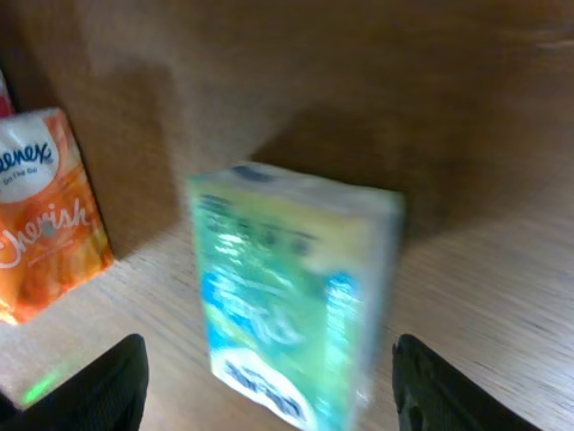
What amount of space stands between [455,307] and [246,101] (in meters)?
0.082

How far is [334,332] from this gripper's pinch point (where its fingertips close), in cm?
1.8

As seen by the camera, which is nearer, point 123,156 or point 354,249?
point 354,249

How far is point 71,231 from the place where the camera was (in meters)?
0.161

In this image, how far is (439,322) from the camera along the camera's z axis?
0.114m

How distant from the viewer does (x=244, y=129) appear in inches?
4.63

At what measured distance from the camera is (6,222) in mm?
137

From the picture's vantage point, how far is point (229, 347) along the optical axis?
118 millimetres

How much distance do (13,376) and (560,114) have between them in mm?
492

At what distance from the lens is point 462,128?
0.293ft

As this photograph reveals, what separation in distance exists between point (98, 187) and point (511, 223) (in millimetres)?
155

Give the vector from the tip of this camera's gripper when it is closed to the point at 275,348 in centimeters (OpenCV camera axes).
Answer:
(0.3, 0.2, 1.2)

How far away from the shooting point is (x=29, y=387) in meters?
0.367

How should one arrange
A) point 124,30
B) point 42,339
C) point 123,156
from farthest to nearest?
1. point 42,339
2. point 123,156
3. point 124,30

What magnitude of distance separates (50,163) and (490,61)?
15.3cm

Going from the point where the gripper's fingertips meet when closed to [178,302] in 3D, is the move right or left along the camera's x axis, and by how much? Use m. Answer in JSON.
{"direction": "left", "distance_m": 0.044}

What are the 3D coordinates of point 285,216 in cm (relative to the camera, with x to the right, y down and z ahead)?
(-0.1, 0.0, 9.0)

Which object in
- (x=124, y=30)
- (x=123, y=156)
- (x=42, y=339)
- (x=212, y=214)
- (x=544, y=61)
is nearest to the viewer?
(x=544, y=61)

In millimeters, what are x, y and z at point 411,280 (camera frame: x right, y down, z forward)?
(35, 19, 112)

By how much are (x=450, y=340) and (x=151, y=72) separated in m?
0.124

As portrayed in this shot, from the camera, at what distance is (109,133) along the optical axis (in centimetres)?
14.8

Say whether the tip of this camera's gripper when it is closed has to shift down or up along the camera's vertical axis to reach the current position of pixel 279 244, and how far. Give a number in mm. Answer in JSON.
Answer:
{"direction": "up", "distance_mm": 28}

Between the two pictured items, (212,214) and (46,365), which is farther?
(46,365)

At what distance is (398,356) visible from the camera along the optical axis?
0.303ft

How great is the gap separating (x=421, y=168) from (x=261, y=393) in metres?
0.081

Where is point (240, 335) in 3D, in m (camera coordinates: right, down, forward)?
(-0.014, 0.035, 0.112)
